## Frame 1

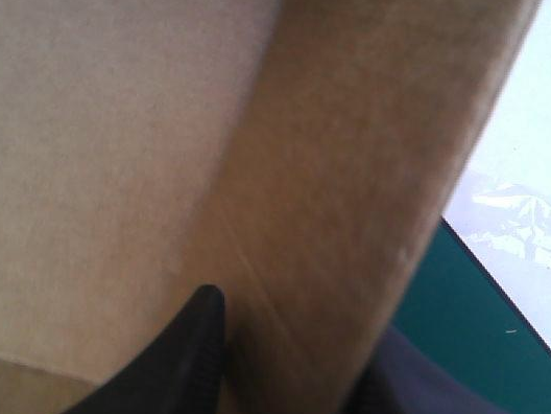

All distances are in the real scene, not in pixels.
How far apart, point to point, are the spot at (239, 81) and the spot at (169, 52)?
2.5 cm
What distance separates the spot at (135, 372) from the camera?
8.3 cm
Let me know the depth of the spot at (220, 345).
11.3 cm
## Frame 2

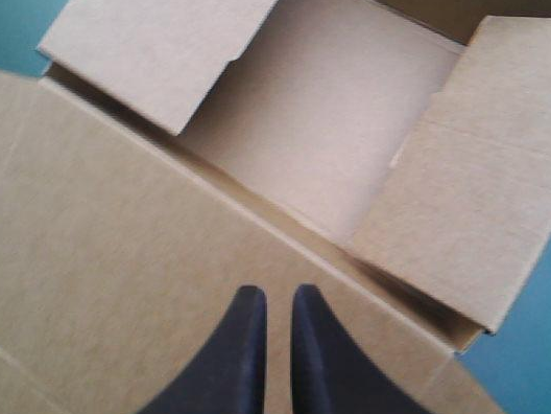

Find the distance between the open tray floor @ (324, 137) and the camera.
36.9 cm
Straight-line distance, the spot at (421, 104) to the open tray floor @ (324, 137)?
7.2 cm
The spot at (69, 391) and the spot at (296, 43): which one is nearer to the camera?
the spot at (69, 391)
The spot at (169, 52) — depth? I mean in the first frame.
17.1 cm
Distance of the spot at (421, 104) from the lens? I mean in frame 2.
36.3 cm
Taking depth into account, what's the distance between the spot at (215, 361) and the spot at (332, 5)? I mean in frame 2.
35.1 cm
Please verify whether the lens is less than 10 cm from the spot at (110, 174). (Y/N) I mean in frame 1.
N
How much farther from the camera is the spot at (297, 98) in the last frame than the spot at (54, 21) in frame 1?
21.3 cm
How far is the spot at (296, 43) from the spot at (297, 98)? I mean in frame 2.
4.4 cm
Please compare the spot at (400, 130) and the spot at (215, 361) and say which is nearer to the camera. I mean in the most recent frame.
the spot at (215, 361)
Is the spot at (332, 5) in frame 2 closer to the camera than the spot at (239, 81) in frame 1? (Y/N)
N
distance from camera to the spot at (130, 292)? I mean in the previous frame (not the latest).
18.8 cm
